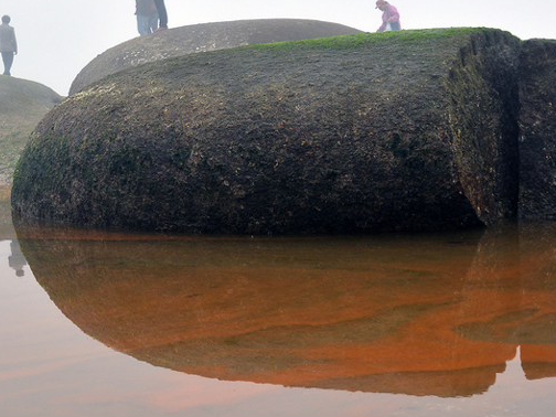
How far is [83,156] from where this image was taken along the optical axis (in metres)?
4.38

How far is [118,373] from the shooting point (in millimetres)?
1856

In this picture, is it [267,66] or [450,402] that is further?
[267,66]

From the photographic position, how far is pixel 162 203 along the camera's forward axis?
13.3 ft

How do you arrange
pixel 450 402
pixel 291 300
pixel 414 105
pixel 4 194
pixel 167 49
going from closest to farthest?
pixel 450 402 < pixel 291 300 < pixel 414 105 < pixel 4 194 < pixel 167 49

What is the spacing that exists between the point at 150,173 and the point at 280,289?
167 centimetres

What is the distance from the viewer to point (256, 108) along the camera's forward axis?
3.96 meters

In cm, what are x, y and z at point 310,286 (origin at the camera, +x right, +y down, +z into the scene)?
(13, 31, 273)

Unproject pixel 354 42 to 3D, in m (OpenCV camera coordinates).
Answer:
(0.49, -1.07, 4.36)

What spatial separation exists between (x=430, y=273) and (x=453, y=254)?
16.6 inches

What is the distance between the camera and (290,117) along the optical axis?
3.87 m

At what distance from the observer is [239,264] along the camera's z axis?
318 centimetres

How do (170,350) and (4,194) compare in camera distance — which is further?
(4,194)

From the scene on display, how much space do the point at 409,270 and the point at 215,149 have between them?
4.82ft

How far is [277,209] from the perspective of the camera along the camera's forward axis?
3.86 m

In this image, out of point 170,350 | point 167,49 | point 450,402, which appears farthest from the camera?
point 167,49

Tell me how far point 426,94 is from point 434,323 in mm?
1857

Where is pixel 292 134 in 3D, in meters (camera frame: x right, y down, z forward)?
(0.08, -0.42, 3.83)

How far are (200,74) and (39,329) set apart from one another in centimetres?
250

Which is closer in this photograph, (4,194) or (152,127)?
(152,127)

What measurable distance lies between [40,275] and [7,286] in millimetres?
219

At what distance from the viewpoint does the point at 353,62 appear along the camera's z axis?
13.5 feet

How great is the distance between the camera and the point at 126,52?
11.3 meters
